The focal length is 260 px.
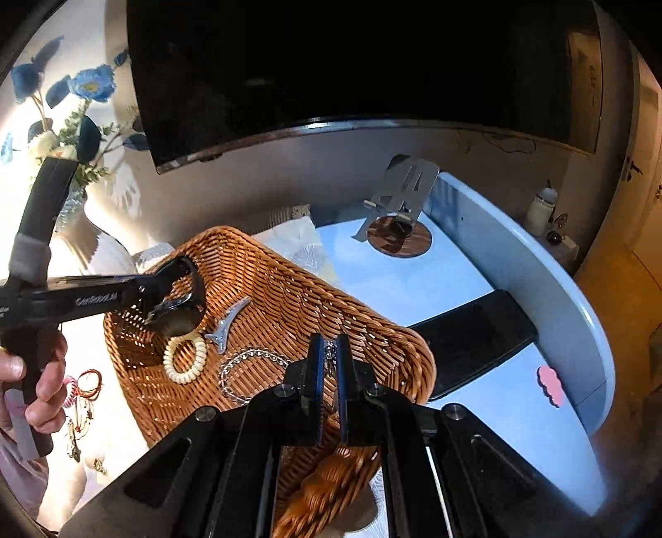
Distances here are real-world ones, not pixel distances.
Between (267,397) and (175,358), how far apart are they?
0.648 ft

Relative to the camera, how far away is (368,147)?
36.2cm

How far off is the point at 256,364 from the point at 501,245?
296mm

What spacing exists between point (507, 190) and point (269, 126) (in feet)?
1.825

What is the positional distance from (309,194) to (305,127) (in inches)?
6.54

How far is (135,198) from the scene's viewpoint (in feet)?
1.003

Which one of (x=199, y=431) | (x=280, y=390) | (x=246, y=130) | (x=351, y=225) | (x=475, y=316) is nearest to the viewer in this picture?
(x=199, y=431)

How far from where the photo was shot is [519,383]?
0.610 feet

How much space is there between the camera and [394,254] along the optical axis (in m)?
0.326

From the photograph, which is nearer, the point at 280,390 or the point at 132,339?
the point at 280,390

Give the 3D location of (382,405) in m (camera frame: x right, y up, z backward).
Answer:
(0.016, -0.041, -0.071)

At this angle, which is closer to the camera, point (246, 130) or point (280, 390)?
point (280, 390)

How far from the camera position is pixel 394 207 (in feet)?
0.981

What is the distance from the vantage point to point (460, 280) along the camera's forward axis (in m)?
0.289

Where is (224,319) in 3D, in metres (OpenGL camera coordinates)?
(-0.104, -0.042, -0.230)

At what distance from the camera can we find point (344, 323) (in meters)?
0.199

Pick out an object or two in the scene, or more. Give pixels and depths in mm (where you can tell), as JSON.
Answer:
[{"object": "silver chain", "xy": [248, 368]}, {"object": "black watch", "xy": [178, 315], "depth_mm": 180}]

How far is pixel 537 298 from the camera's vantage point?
0.689 feet
